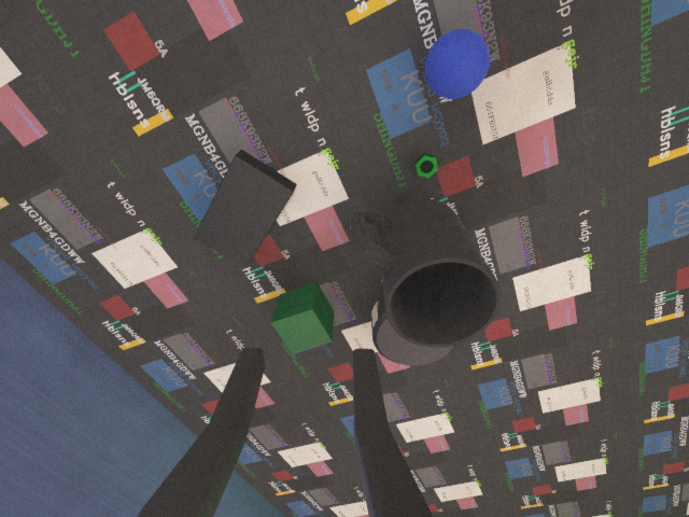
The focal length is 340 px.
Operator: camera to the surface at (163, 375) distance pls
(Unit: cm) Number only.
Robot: 42.1
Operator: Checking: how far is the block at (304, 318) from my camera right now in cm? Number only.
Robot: 31.1
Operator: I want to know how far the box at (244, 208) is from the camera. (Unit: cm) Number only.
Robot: 28.0
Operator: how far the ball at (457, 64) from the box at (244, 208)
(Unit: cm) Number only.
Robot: 18.3
